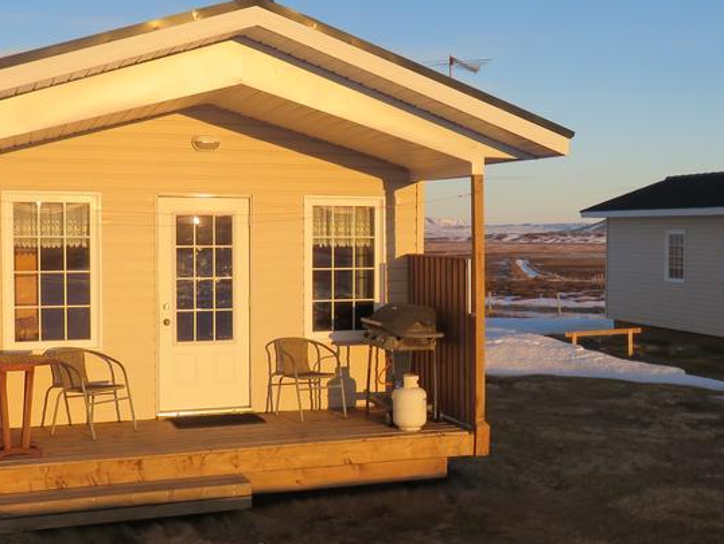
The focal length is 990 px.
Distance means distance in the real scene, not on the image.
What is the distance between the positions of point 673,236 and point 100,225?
1533cm

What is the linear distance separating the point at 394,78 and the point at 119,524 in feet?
13.0

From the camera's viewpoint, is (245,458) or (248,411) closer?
(245,458)

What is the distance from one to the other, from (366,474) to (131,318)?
8.22 feet

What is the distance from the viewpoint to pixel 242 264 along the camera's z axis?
9.17 metres

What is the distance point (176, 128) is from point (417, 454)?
357cm

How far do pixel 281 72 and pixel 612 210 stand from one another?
16757 millimetres

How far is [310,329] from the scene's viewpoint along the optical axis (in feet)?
30.8

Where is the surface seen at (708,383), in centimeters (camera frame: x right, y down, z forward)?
(517, 166, 1454)

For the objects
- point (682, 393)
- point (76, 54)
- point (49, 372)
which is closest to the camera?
point (76, 54)

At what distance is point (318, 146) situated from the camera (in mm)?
9346

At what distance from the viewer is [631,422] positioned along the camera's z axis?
1139cm

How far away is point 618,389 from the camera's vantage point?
546 inches

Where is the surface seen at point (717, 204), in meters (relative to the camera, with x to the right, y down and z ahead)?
(7.10, -1.36, 19.41)

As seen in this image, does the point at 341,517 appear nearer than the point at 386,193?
Yes

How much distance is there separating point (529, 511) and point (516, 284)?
38428mm

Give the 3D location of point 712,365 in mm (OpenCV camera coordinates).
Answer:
(6058, 1616, 16829)

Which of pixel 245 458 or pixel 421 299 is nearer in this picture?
pixel 245 458

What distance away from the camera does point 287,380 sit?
9.37m

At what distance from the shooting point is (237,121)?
9.11 m

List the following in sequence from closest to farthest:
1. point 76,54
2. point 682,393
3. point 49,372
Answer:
1. point 76,54
2. point 49,372
3. point 682,393

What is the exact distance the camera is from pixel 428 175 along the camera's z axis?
9.47 meters

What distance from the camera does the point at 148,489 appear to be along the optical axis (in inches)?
290
